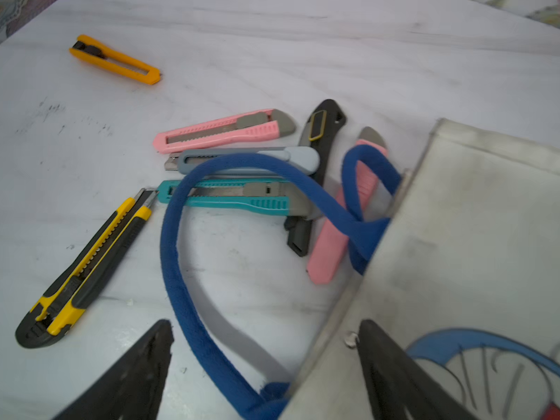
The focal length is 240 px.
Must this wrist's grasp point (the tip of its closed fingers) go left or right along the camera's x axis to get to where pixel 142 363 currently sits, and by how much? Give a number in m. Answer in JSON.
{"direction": "left", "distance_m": 0.039}

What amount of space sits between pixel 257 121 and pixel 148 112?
0.469 feet

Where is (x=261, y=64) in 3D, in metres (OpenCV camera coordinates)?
(-0.026, -0.184, 0.310)

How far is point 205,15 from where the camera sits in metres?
0.342

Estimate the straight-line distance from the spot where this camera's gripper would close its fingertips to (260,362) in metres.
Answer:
0.127

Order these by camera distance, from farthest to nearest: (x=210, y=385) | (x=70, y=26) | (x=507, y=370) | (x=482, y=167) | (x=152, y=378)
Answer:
(x=70, y=26)
(x=210, y=385)
(x=482, y=167)
(x=507, y=370)
(x=152, y=378)

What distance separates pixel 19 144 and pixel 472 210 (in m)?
0.459

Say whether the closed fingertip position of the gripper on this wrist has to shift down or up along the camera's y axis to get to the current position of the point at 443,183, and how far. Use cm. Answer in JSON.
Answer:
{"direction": "up", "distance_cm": 6.3}

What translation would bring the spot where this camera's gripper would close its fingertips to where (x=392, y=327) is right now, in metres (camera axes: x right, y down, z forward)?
(0.070, 0.015, 0.045)

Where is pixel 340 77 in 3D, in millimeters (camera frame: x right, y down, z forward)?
(76, -160, 304)

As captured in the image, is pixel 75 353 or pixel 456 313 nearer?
pixel 456 313

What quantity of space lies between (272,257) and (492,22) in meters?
0.431

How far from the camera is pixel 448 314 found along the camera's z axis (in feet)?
0.453

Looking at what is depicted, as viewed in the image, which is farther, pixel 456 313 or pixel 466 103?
pixel 466 103

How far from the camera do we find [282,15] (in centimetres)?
34.3

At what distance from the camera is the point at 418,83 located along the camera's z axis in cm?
30.2

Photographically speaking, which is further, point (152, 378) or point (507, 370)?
point (507, 370)

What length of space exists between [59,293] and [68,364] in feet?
0.190

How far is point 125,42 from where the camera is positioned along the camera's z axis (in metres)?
0.321

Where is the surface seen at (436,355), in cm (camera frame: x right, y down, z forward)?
(8.2, 7.2, 13.3)

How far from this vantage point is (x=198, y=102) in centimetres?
28.8

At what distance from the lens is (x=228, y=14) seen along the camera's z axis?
34.3 centimetres

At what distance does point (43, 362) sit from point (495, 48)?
0.598 metres

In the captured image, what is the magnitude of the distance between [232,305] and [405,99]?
295mm

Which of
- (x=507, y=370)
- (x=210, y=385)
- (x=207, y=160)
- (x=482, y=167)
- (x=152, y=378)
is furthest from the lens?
(x=207, y=160)

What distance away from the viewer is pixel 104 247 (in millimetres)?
217

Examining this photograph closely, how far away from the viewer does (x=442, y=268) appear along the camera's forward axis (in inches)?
5.70
